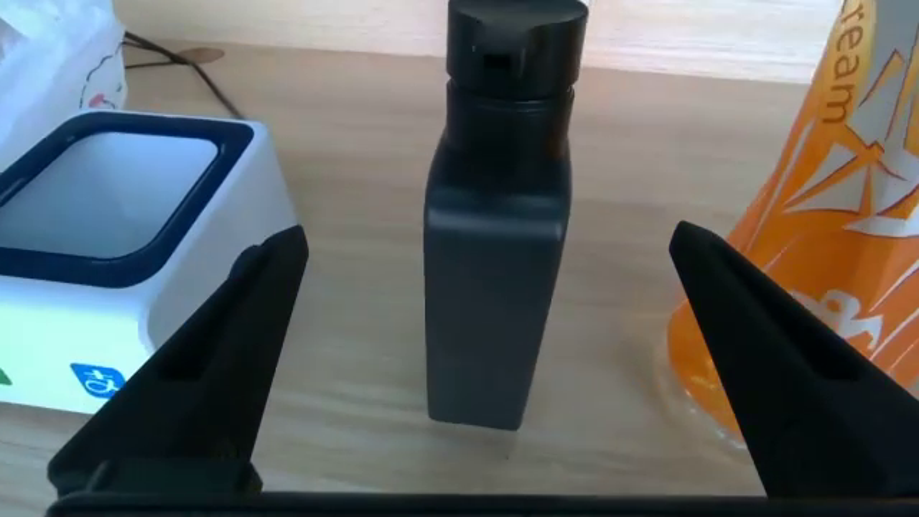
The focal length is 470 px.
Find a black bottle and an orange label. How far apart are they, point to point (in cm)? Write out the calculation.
Black bottle: at (500, 246), depth ≈ 10.7 cm
Orange label: at (817, 273), depth ≈ 12.5 cm
Difference in the image plane ≈ 8.7 cm
Depth difference = 12.5 − 10.7 = 1.8 cm
Distance = √(difference in the image plane² + depth difference²) = √(8.7² + 1.8²) = 8.9 cm
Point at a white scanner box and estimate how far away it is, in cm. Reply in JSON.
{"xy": [114, 273], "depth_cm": 14.8}
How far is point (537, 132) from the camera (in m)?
0.101
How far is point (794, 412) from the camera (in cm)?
7.7
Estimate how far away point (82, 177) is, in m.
0.184
